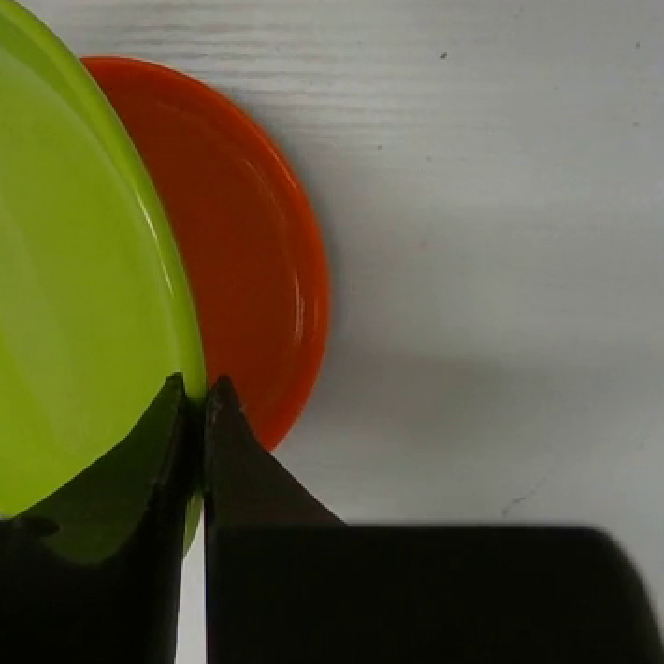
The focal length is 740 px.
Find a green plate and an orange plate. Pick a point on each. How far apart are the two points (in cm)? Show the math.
Green plate: pixel (17, 245), depth ≈ 20.1 cm
Orange plate: pixel (251, 274), depth ≈ 23.7 cm
Gap in the image plane ≈ 6.5 cm
Depth gap = 23.7 − 20.1 = 3.6 cm
Total distance = √(gap in the image plane² + depth gap²) = √(6.5² + 3.6²) = 7.4 cm
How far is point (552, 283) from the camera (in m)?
0.226
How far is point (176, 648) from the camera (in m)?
0.053
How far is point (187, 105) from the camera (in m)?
0.227
